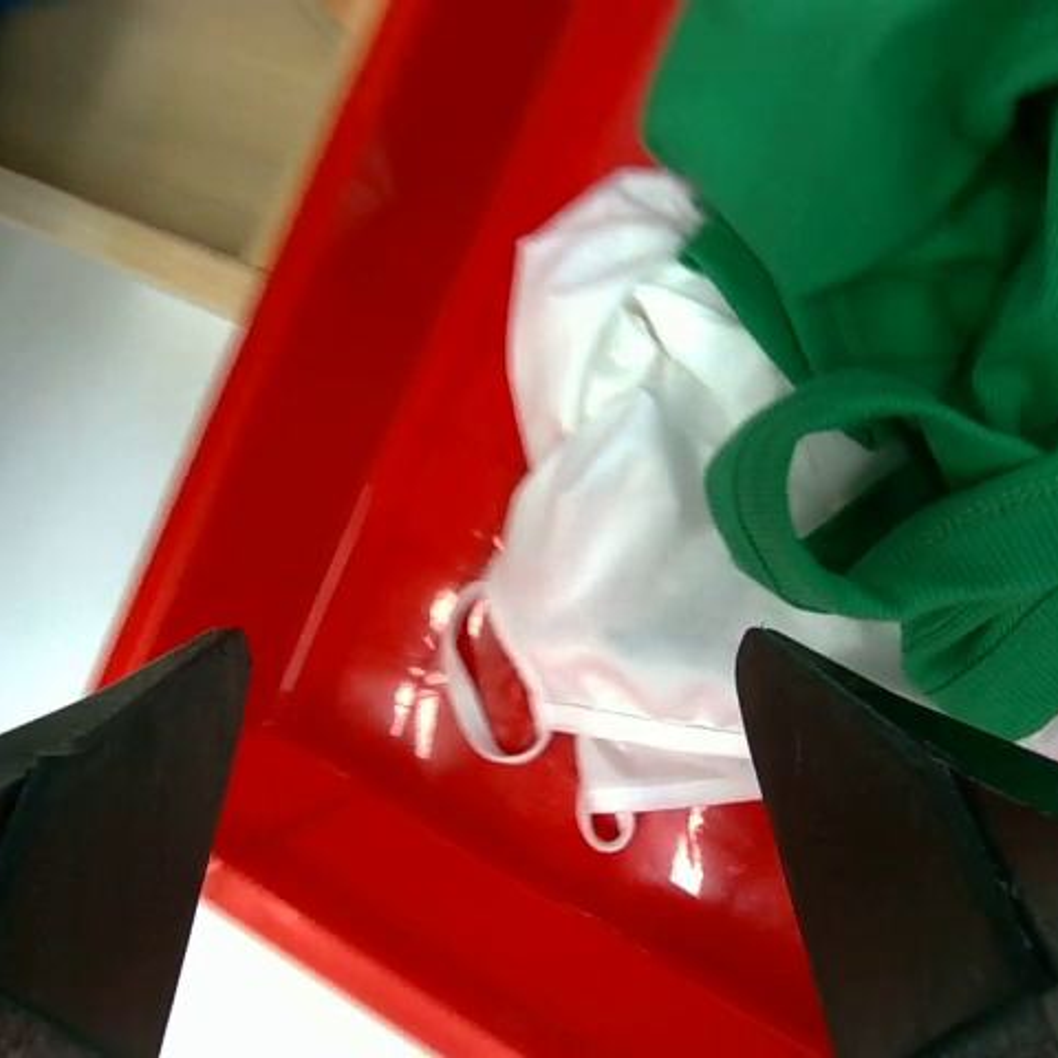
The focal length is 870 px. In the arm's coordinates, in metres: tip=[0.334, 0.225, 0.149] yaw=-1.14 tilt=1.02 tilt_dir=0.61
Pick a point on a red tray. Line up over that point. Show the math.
Red tray: pixel (426, 871)
Where the gripper would land: (599, 649)
Error right in the picture ≈ -0.056 m
Error up in the picture ≈ -0.067 m
Picture right, in the arm's axes = (cos(yaw), sin(yaw)) = (cos(-1.14), sin(-1.14)) = (0.418, -0.909)
Picture up, in the arm's axes = (-sin(yaw), cos(yaw)) = (0.909, 0.418)
Move = error right × picture right + error up × picture up = -0.056 × (0.418, -0.909) + (-0.067) × (0.909, 0.418) = (-0.084, 0.023) m
Goal = tip + move = (0.334, 0.225) + (-0.084, 0.023) = (0.250, 0.248) m
Distance to move = √((-0.084)² + 0.023²) = 0.087 m
Lined up to begin with (within 0.02 m)? 0.087 ≥ 0.02, so no
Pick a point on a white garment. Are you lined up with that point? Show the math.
White garment: pixel (620, 605)
Where the gripper would land: (599, 649)
Error right in the picture ≈ 0.007 m
Error up in the picture ≈ 0.012 m
Picture right, in the arm's axes = (cos(yaw), sin(yaw)) = (cos(-1.14), sin(-1.14)) = (0.418, -0.909)
Picture up, in the arm's axes = (-sin(yaw), cos(yaw)) = (0.909, 0.418)
Move = error right × picture right + error up × picture up = 0.007 × (0.418, -0.909) + 0.012 × (0.909, 0.418) = (0.014, -0.001) m
Goal = tip + move = (0.334, 0.225) + (0.014, -0.001) = (0.348, 0.224) m
Distance to move = √(0.014² + (-0.001)²) = 0.014 m
Lined up (within 0.02 m)? 0.014 < 0.02, so yes
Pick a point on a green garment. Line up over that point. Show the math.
Green garment: pixel (948, 186)
Where the gripper would land: (599, 649)
Error right in the picture ≈ 0.091 m
Error up in the picture ≈ 0.104 m
Picture right, in the arm's axes = (cos(yaw), sin(yaw)) = (cos(-1.14), sin(-1.14)) = (0.418, -0.909)
Picture up, in the arm's axes = (-sin(yaw), cos(yaw)) = (0.909, 0.418)
Move = error right × picture right + error up × picture up = 0.091 × (0.418, -0.909) + 0.104 × (0.909, 0.418) = (0.133, -0.039) m
Goal = tip + move = (0.334, 0.225) + (0.133, -0.039) = (0.467, 0.186) m
Distance to move = √(0.133² + (-0.039)²) = 0.139 m
Lined up to begin with (within 0.02 m)? 0.139 ≥ 0.02, so no
